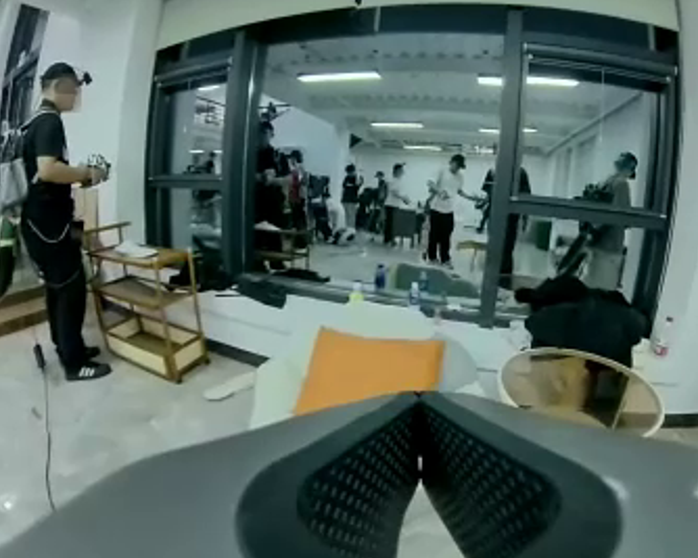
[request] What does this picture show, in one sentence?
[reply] It shows a bright indoor room with a person standing on the left and a large dark-framed window through which a group of people can be seen, with part of the gripper in the foreground.
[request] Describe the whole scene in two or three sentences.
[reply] A person in dark clothes and a cap stands at the left beside a wooden shelf cart, while an orange cushion-like item rests on a pale seat near the center. Behind them, a wide dark-framed window shows several people standing about in a white room with ceiling lights. A round table and a pile of dark fabric are on the right, and the gray and black gripper fills the bottom of the view.
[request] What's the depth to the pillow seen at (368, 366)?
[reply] 121 cm or so.
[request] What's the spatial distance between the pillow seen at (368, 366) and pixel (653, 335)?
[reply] Just about 143 cm.
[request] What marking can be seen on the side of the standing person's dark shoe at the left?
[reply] White stripes
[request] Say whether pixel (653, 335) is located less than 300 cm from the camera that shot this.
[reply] Yes
